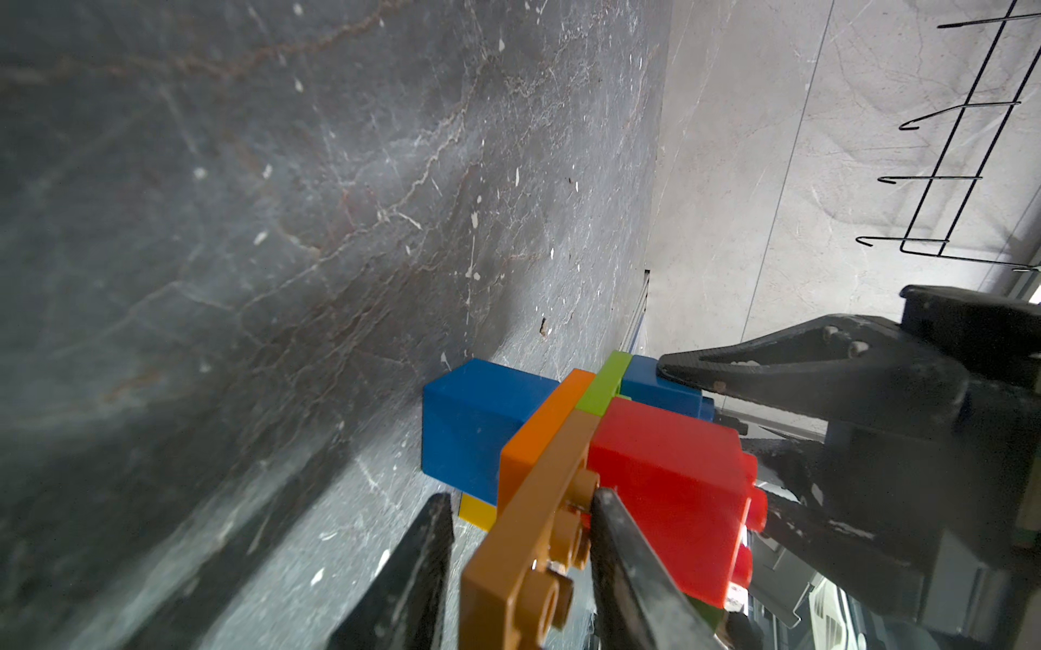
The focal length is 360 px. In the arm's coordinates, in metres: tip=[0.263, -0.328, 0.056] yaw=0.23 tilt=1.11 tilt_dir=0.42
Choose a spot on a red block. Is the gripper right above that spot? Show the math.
Red block: pixel (674, 463)
Going straight down, the gripper lands at: (394, 464)
Offset right in the picture: about 0.018 m
Offset up in the picture: about 0.014 m
Picture right, in the arm's axes = (cos(yaw), sin(yaw)) = (cos(0.23), sin(0.23)) = (0.974, 0.228)
Picture up, in the arm's axes = (-sin(yaw), cos(yaw)) = (-0.228, 0.974)
Move = offset right * picture right + offset up * picture up = 0.018 * (0.974, 0.228) + 0.014 * (-0.228, 0.974) = (0.014, 0.018) m
Target = tip + move = (0.263, -0.328) + (0.014, 0.018) = (0.277, -0.310) m
Distance to move = sqrt(0.014^2 + 0.018^2) = 0.023 m
Lined up (within 0.02 m)? 0.023 >= 0.02, so no
